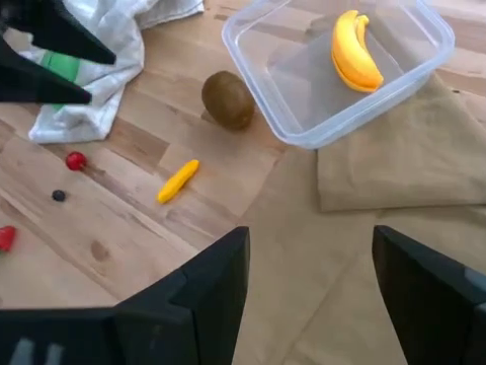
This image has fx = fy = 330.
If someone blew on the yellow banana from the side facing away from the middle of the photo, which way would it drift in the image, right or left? left
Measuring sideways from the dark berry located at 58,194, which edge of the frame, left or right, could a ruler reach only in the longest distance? right
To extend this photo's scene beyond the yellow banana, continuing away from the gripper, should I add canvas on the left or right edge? right
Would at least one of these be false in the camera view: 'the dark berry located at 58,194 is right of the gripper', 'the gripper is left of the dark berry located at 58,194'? yes
